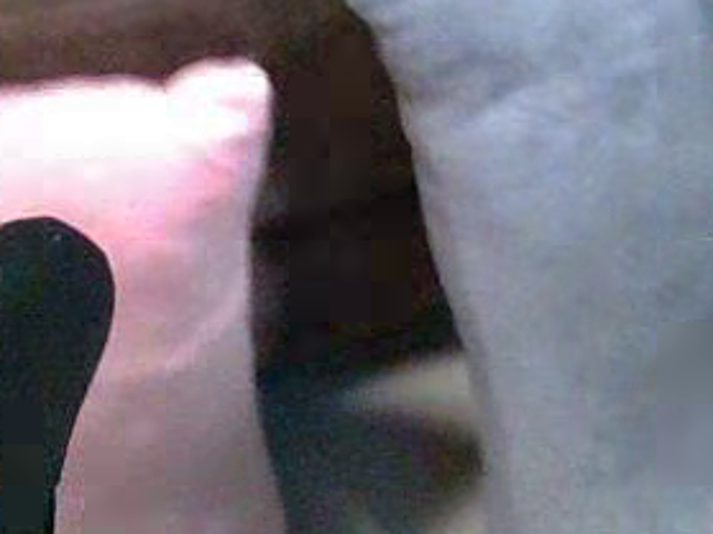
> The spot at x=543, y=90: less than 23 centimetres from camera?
No.
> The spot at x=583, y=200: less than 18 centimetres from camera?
No.
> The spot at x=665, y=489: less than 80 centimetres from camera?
Yes.
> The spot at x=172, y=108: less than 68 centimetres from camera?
Yes.
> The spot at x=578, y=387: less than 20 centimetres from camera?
No.
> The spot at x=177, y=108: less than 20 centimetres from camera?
No.
